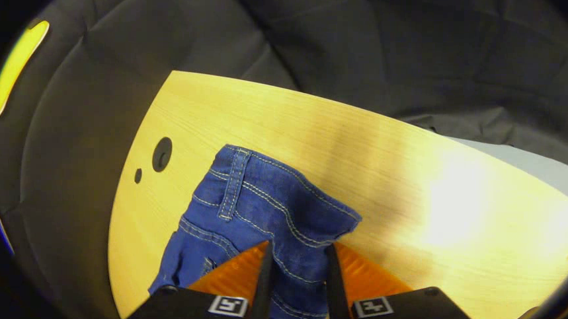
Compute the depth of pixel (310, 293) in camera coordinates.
11.3 cm
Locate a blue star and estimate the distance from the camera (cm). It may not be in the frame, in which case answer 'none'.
none
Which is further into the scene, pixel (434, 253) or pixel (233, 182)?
pixel (233, 182)
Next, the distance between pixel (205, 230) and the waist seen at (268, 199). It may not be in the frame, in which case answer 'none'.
6.4 cm
